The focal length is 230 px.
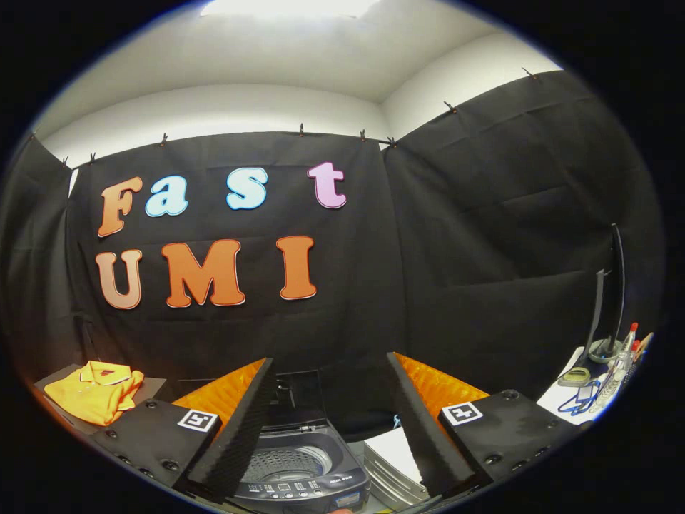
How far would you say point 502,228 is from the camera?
0.792 metres

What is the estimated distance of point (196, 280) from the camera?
2.839 ft

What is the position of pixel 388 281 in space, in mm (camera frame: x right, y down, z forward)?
(248, 150, 1214)

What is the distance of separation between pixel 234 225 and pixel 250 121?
104.1 centimetres

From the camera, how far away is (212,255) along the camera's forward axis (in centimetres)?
91.0

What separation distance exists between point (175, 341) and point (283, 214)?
881 mm

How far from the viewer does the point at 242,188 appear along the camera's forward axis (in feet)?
3.305

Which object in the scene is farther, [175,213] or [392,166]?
[392,166]

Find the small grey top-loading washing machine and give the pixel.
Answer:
(300, 471)

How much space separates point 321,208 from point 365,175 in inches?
15.48

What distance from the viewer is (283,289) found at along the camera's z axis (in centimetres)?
101.2

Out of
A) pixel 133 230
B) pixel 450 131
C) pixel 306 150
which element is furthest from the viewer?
pixel 306 150

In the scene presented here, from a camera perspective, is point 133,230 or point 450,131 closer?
point 133,230

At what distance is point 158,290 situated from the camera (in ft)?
2.563

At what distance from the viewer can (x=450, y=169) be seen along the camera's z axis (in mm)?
988

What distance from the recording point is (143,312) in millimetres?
731

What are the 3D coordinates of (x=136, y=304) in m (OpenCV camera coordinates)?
(-0.957, 0.251, 0.720)

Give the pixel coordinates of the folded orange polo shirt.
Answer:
(93, 390)

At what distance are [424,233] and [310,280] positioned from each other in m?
0.641
